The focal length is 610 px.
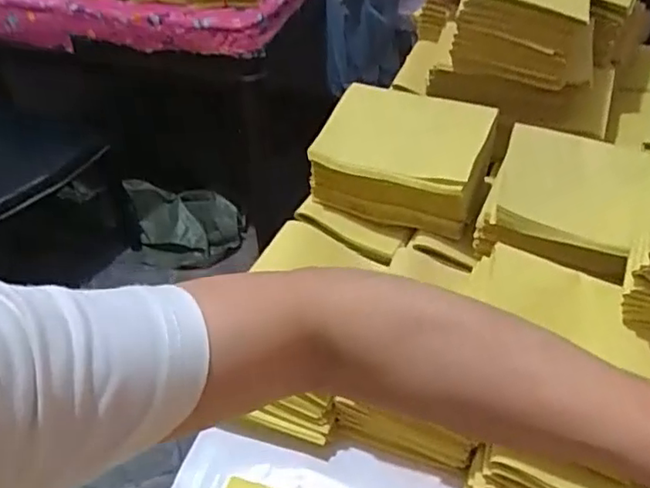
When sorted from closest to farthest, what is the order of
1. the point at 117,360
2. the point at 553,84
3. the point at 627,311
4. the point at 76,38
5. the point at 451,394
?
the point at 117,360
the point at 451,394
the point at 627,311
the point at 553,84
the point at 76,38

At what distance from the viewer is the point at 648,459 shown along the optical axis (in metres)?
0.237

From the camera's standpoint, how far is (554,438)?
0.257 meters

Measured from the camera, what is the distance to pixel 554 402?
25.4cm

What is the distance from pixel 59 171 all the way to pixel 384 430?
1.645 m

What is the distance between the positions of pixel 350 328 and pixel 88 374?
0.364 ft

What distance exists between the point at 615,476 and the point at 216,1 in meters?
1.505

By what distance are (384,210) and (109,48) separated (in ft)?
4.235

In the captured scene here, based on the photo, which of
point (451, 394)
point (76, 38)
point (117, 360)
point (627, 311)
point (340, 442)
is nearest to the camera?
point (117, 360)

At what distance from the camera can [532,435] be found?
10.31 inches

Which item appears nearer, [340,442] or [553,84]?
[340,442]

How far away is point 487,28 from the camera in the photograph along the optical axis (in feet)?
1.993

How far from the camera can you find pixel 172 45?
1.564m

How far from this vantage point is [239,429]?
21.97 inches

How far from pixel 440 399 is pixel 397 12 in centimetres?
202.1

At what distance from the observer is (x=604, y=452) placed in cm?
24.6

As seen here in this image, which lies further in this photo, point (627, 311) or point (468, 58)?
point (468, 58)

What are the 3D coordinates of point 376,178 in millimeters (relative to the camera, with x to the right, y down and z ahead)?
(52, -66, 616)

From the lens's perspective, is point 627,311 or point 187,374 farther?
point 627,311

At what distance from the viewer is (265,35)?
153.5cm

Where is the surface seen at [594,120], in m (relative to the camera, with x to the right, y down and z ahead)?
(0.295, -0.136, 0.671)

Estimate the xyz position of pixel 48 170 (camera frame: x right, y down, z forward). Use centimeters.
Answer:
(-85.0, -22.6, 188.3)

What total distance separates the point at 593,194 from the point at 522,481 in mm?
265
